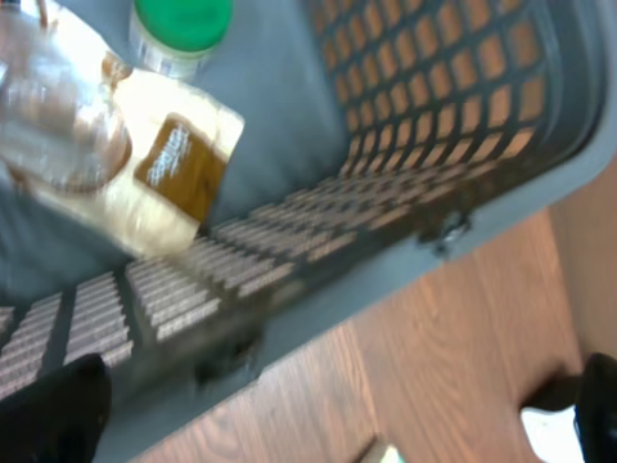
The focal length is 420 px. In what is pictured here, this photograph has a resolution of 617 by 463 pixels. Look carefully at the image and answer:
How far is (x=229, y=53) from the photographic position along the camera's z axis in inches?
15.55

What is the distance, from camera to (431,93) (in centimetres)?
32.6

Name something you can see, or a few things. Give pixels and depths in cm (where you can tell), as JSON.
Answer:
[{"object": "green-capped bottle", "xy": [180, 26], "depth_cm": 29.1}, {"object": "blurred clear pack", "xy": [10, 104]}, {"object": "tan pouch", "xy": [163, 174], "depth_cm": 33.2}]

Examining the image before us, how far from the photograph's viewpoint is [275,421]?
432 millimetres

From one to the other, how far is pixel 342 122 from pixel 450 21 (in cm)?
15.4

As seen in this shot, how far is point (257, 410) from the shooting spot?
425mm

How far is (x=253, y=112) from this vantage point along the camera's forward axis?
402mm

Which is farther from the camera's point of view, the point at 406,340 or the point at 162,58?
the point at 406,340

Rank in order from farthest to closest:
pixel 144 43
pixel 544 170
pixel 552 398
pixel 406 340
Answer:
1. pixel 552 398
2. pixel 406 340
3. pixel 144 43
4. pixel 544 170

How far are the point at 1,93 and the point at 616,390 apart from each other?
37.5cm

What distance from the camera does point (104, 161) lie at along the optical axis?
0.317m

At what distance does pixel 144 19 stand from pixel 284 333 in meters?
0.249

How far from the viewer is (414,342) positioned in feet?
1.673

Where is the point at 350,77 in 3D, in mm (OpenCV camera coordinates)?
(40, -147, 400)

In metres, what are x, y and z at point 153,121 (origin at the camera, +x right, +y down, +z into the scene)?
(-0.123, -0.087, 0.334)

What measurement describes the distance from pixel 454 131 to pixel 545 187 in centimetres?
11.9

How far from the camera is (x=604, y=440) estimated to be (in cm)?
8.0

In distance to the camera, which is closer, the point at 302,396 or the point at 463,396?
the point at 302,396
